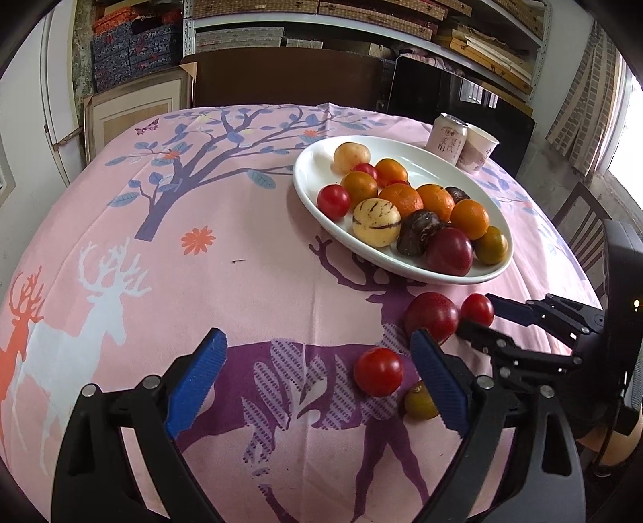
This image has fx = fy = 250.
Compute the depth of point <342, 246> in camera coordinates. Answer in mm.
212
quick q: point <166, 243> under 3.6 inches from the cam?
No
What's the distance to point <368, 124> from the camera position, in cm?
44.0
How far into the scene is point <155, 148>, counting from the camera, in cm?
30.8
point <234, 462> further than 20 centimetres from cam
No
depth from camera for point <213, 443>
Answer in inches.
4.2
